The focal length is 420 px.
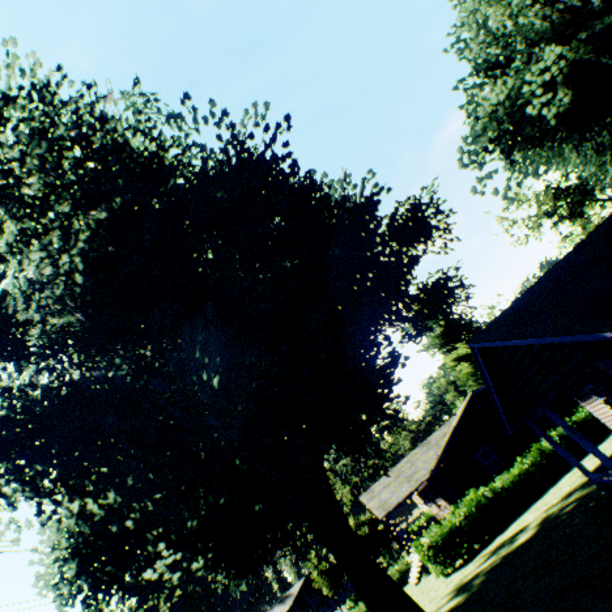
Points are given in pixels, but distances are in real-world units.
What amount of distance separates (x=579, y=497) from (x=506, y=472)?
830cm

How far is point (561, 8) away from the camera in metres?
19.4

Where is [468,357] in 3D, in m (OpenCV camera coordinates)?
(16.41, 5.45, 43.17)

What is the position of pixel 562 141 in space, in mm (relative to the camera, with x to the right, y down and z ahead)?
(13545, -8534, 23995)

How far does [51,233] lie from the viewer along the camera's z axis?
46.0ft

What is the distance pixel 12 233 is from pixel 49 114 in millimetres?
4941

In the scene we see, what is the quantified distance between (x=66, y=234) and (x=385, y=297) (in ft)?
49.4

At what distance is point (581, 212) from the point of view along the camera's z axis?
47905mm

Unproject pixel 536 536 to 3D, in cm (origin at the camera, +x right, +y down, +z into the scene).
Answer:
(932, 941, 1669)

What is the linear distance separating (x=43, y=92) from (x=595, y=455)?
18.7 metres

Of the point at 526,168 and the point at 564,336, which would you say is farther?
the point at 526,168

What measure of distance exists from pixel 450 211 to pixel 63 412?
1834 centimetres

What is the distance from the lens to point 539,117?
72.6 ft

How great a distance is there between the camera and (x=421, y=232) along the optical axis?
22101mm

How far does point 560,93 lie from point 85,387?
20.8 meters

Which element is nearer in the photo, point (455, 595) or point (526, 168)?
point (455, 595)

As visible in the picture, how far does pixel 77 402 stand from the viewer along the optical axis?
366 inches

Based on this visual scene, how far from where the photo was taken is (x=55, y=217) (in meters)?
12.3

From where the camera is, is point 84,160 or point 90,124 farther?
point 90,124

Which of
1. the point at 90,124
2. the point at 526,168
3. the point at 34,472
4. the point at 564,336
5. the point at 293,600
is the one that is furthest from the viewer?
the point at 293,600

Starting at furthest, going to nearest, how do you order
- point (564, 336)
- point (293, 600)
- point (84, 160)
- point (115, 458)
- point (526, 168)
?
1. point (293, 600)
2. point (526, 168)
3. point (84, 160)
4. point (115, 458)
5. point (564, 336)

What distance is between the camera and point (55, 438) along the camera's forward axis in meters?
8.96

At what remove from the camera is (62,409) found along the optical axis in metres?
9.17
